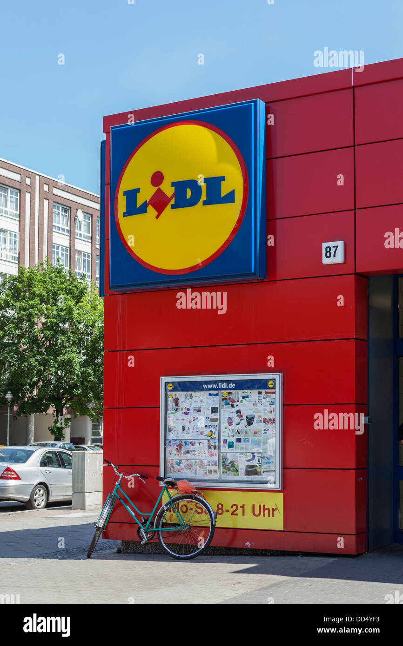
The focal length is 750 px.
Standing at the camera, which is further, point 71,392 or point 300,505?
point 71,392

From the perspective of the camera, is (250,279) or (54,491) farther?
(54,491)

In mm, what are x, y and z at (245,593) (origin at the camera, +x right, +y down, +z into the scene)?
(420, 2584, 7168)

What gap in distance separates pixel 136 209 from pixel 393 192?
350cm

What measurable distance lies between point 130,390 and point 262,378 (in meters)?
2.02

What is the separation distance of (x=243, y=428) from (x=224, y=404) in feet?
1.35

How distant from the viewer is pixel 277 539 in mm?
9195

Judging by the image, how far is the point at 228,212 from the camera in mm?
9734

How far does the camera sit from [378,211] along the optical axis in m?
9.04

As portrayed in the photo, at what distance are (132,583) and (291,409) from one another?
2.86m

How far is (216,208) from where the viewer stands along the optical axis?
983cm

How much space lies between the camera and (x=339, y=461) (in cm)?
895

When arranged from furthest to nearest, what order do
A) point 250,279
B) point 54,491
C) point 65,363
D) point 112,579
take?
1. point 65,363
2. point 54,491
3. point 250,279
4. point 112,579

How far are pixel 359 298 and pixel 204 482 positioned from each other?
3110 mm

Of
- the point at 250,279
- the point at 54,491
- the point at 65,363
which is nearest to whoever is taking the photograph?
the point at 250,279

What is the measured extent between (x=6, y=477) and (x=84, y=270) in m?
39.5

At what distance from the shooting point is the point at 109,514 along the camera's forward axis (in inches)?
395

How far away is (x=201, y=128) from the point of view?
10062mm

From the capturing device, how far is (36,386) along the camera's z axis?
40.3m

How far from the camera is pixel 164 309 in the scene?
10406 millimetres

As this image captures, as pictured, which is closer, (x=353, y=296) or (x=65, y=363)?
(x=353, y=296)

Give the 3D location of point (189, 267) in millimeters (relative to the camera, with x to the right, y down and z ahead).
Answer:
(-158, -735, 10000)

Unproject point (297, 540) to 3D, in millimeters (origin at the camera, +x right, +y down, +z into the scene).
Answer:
(1163, 2639, 9086)
